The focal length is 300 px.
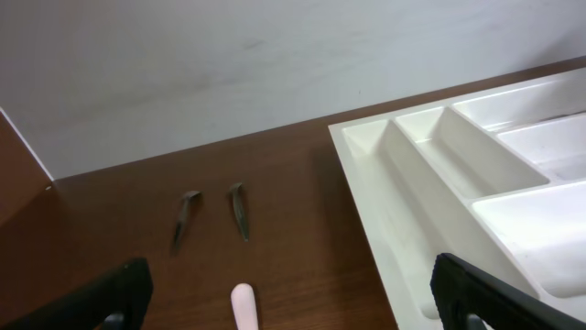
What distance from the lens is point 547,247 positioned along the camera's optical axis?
26.3cm

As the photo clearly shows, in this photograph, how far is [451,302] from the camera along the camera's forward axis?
8.5cm

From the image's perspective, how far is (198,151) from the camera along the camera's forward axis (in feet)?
2.010

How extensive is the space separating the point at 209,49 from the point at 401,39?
1.173ft

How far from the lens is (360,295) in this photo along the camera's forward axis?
10.42 inches

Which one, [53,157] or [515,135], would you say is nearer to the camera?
[515,135]

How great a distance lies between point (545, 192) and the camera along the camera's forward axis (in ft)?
0.845

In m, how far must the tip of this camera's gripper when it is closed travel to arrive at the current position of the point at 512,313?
0.058

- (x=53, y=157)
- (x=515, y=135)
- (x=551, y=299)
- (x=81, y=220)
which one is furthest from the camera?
(x=53, y=157)

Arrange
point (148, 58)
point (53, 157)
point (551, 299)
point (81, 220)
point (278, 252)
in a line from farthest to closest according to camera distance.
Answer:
point (53, 157) → point (148, 58) → point (81, 220) → point (278, 252) → point (551, 299)

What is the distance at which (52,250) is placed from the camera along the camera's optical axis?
433 mm

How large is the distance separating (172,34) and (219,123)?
18.0cm

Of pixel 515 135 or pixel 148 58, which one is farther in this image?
pixel 148 58

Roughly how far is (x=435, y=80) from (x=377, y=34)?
155 mm

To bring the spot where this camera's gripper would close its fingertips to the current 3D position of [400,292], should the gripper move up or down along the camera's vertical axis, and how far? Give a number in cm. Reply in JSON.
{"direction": "down", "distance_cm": 5.2}

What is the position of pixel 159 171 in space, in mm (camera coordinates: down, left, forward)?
(12, 260, 574)

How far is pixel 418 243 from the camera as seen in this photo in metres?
0.301

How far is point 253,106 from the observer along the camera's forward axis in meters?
0.598

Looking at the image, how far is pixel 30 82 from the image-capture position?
0.554 meters

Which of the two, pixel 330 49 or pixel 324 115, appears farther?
pixel 324 115

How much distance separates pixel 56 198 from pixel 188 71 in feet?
1.186

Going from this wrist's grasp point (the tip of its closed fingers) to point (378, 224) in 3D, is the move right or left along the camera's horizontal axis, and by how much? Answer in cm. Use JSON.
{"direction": "right", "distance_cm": 7.4}

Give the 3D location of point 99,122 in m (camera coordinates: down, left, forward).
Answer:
(-0.088, 0.393, 0.594)

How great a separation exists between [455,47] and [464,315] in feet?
2.015

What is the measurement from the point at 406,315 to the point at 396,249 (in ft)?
0.390

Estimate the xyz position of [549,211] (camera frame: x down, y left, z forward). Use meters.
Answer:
(0.041, -0.230, 0.265)

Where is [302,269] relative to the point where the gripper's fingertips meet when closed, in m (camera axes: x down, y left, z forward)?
(0.072, -0.010, 0.209)
